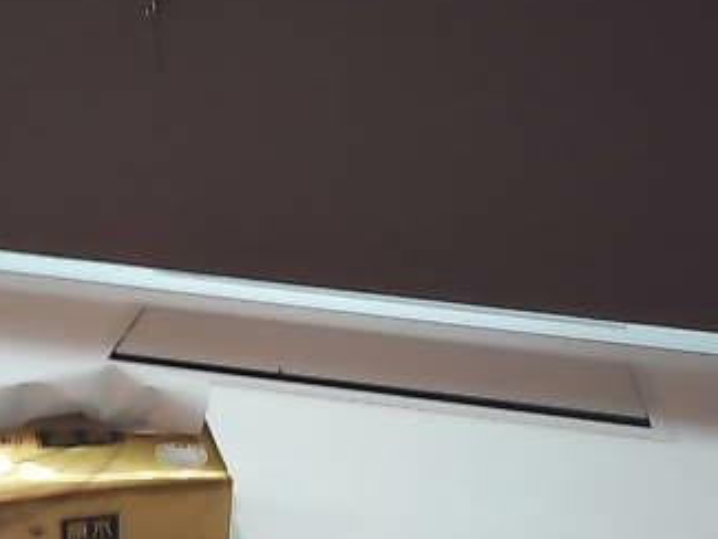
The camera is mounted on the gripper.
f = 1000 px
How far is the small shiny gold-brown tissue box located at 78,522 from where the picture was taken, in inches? 17.2
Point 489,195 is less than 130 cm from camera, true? yes
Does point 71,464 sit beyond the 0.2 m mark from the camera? yes
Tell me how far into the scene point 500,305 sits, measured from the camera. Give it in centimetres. 78.6
